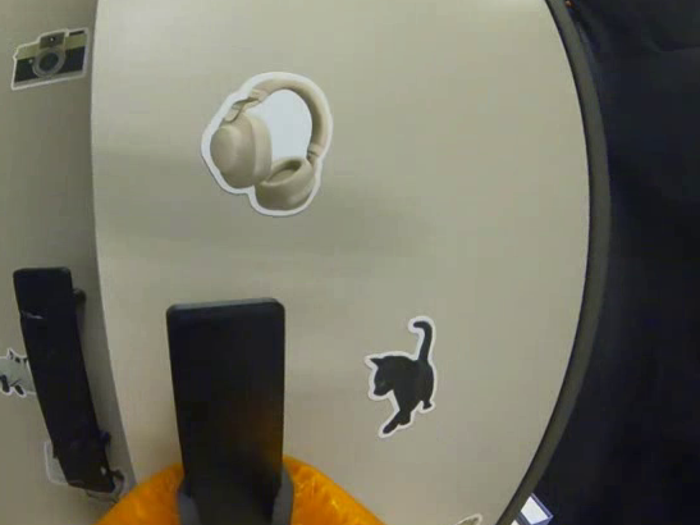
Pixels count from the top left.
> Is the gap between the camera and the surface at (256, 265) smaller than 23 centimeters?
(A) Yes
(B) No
A
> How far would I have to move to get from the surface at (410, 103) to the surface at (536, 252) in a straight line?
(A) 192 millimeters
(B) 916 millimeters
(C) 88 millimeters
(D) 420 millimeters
C
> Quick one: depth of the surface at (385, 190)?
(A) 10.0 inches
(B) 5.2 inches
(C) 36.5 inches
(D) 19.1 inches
B
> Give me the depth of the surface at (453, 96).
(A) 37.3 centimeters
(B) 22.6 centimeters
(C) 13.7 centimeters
C
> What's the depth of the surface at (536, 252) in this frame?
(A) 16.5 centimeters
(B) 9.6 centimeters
A
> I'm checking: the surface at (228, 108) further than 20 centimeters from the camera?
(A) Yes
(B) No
B
